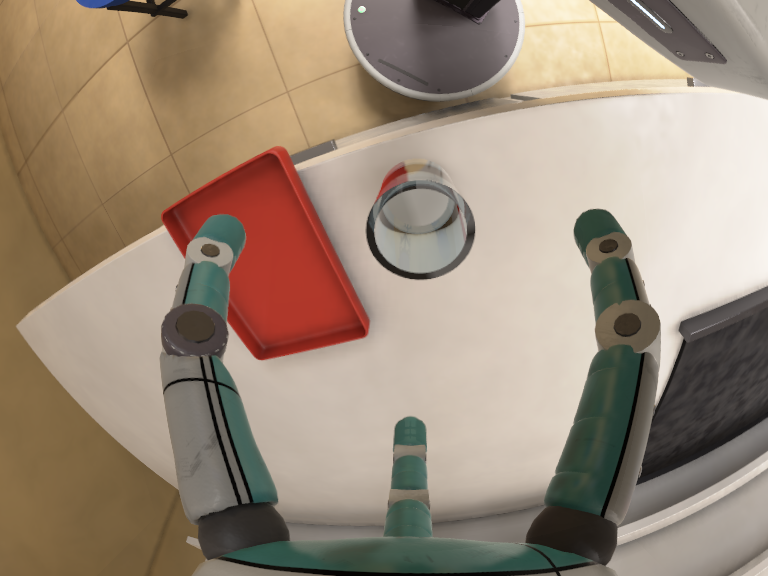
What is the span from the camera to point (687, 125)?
223 mm

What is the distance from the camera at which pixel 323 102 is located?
1068 mm

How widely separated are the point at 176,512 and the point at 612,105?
3.110m

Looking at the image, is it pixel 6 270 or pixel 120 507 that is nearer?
pixel 6 270

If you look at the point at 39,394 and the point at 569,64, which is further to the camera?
the point at 39,394

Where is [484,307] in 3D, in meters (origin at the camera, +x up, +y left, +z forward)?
(-0.022, -0.113, 0.368)

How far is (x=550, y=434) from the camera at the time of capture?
51.5 cm

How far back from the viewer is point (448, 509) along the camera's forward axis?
0.732m

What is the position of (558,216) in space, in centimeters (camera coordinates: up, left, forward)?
(7.1, -17.4, 30.1)

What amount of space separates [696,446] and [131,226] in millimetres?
2450

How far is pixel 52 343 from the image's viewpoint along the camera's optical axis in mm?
506

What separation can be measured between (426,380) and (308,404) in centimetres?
18.9

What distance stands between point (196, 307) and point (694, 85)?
44.53 inches

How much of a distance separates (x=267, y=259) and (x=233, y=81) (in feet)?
3.598

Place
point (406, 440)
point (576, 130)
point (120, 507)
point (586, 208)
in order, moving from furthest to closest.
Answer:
1. point (120, 507)
2. point (586, 208)
3. point (576, 130)
4. point (406, 440)

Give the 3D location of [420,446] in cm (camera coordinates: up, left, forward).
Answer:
(-7.0, -1.6, 13.6)

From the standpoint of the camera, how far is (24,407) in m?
1.070

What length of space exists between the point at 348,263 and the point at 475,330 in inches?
6.63

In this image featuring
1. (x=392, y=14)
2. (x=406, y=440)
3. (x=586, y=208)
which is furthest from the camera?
(x=392, y=14)

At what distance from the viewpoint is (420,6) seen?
2.252 ft

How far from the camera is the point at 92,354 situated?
0.497 meters

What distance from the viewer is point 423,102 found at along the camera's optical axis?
1.051m

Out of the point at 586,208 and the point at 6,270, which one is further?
the point at 6,270
